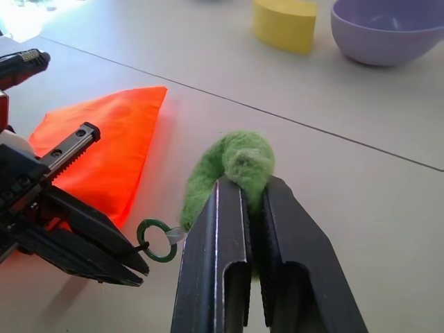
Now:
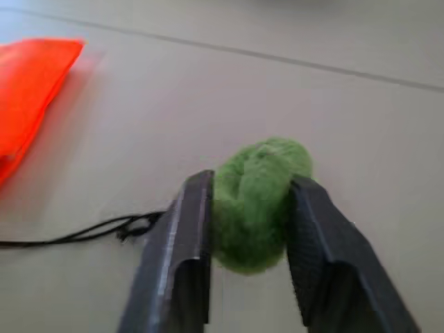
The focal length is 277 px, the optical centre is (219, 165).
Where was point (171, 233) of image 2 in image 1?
on the gripper
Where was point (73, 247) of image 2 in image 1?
hidden
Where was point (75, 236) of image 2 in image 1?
hidden
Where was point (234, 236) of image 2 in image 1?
moved
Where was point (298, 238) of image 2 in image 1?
on the gripper
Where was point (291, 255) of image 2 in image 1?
on the gripper
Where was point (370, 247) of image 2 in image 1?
on the gripper
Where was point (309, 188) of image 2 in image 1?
on the gripper
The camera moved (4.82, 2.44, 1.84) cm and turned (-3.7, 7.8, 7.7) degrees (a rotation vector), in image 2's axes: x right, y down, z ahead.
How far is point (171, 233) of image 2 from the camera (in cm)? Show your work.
In image 1: it moves with the camera, so can't triangulate
Estimated depth ≈ 6.5 cm
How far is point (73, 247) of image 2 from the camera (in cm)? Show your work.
In image 1: hidden, so can't triangulate
Estimated depth ≈ 16.5 cm
